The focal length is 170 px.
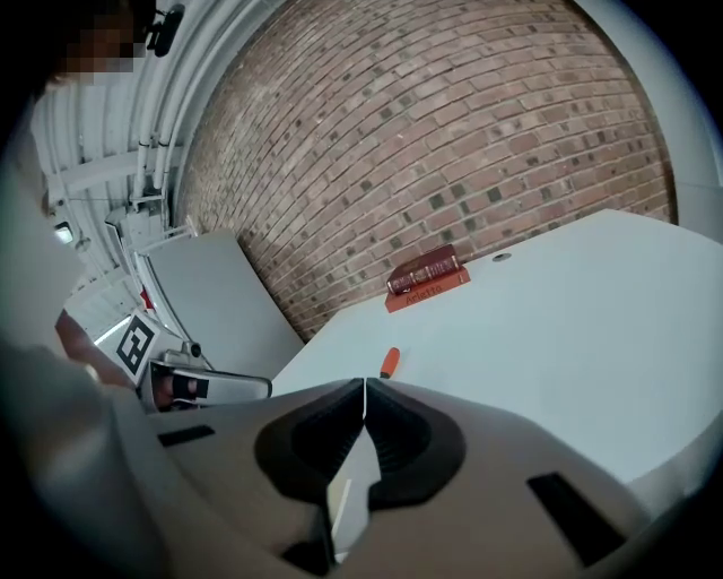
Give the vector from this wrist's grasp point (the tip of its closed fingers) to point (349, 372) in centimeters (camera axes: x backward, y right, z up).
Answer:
(-25.9, -2.7, -12.6)

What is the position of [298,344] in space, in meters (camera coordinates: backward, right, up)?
(-1.023, -0.418, -0.324)

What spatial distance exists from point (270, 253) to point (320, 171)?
1.795ft

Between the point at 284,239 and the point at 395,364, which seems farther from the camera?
the point at 284,239

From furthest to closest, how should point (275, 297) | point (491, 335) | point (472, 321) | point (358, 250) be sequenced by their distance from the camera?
1. point (275, 297)
2. point (358, 250)
3. point (472, 321)
4. point (491, 335)

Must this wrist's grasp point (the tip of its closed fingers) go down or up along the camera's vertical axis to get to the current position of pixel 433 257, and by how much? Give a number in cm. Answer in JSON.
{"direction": "up", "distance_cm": 16.8}

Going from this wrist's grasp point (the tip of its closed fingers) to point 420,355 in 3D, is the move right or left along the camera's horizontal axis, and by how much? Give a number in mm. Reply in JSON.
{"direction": "right", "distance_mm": 112}

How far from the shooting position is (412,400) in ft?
0.256

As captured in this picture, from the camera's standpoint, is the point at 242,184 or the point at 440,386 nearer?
the point at 440,386

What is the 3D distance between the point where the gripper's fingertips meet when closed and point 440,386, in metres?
0.181

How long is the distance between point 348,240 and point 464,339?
0.574 meters

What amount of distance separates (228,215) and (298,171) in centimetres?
68.5

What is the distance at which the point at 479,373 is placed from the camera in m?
0.197

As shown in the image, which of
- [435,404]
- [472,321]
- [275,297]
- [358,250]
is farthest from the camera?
[275,297]

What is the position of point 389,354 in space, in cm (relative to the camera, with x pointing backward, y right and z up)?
(-31.0, 4.7, -11.5)

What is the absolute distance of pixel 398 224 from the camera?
58.9cm

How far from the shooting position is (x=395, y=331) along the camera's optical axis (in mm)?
417

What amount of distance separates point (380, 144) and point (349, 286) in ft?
1.944

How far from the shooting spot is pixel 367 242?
667 mm

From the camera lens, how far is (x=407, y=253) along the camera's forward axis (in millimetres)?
627

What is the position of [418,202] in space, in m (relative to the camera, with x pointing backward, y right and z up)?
(-0.530, 0.185, 0.310)

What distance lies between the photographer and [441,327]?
1.100 feet

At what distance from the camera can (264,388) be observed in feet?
0.499

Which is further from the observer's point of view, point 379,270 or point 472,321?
point 379,270

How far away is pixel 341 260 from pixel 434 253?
0.396 metres

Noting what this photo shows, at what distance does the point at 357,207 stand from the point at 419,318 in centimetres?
47.2

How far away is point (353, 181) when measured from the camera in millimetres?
574
